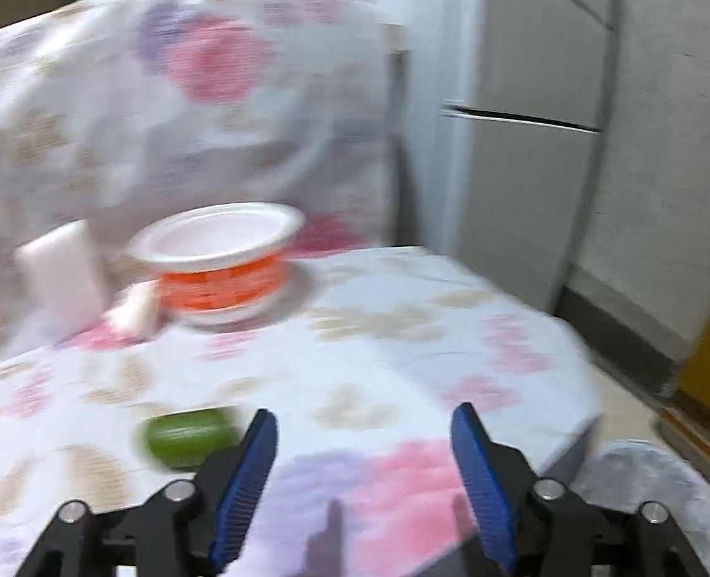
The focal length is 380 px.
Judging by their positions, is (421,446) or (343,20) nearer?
(421,446)

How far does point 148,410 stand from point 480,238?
1.836ft

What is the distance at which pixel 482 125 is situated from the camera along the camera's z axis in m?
0.500

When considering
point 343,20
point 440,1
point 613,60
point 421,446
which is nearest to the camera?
point 421,446

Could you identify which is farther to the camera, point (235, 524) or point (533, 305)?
point (533, 305)

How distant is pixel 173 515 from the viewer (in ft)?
0.201

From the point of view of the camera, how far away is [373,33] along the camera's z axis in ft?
1.292

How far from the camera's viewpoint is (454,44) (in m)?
0.457

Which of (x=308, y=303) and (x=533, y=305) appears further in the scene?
(x=533, y=305)

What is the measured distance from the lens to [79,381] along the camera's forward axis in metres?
0.239

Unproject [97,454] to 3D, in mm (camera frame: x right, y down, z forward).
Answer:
(-163, 99, 184)

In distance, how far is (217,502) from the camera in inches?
2.74

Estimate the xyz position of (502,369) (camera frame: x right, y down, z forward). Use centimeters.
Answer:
(10.7, 5.7, 26.0)

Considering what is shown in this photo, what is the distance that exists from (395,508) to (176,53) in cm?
43.5

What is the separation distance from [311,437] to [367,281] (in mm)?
190

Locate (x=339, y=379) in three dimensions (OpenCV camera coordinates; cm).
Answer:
(-1.1, 6.3, 26.0)

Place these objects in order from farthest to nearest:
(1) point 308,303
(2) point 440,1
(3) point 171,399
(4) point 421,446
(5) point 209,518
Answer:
(2) point 440,1, (1) point 308,303, (3) point 171,399, (4) point 421,446, (5) point 209,518

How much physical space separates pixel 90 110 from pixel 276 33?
21.3 centimetres

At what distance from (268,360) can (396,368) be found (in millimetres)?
96

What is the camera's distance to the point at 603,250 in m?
0.892

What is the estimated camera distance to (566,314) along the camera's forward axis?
3.417 feet

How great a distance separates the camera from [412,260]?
41.0 centimetres

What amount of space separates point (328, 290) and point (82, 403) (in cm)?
24.2
